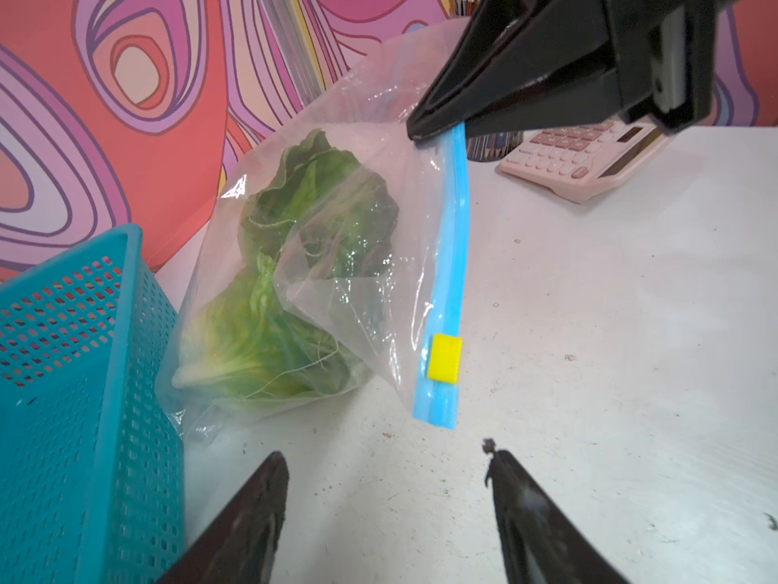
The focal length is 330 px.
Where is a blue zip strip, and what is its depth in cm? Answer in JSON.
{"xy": [435, 396], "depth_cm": 10.2}
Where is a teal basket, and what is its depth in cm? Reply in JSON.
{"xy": [53, 483], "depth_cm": 29.9}
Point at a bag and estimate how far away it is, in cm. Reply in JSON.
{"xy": [260, 355], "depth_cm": 20.9}
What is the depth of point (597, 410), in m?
0.229
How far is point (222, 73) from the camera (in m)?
0.527
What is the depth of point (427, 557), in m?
0.204
